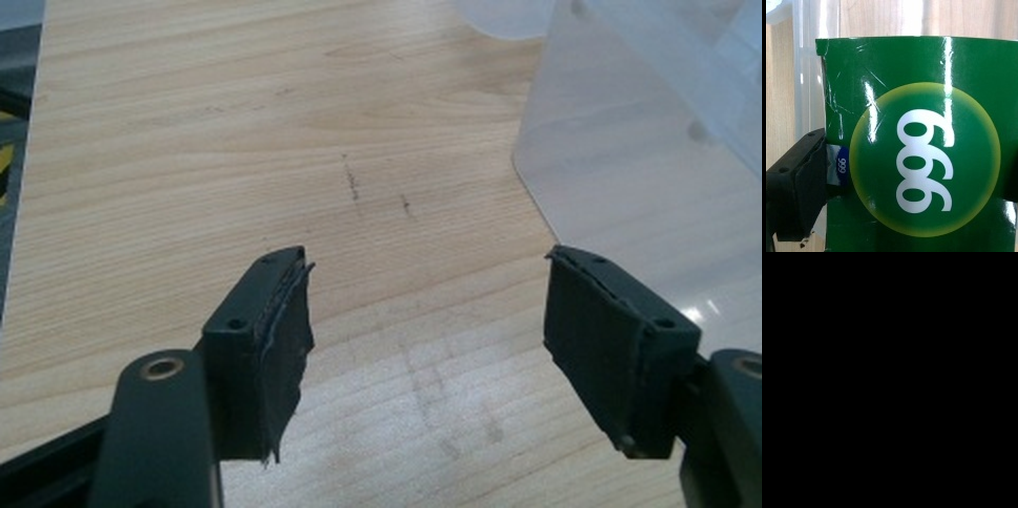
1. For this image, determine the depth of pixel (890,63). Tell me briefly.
It's about 7.2 centimeters away.
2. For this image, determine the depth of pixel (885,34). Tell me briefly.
It's about 20.5 centimeters away.
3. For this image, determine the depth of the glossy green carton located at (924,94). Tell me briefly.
It's about 7.2 centimeters away.
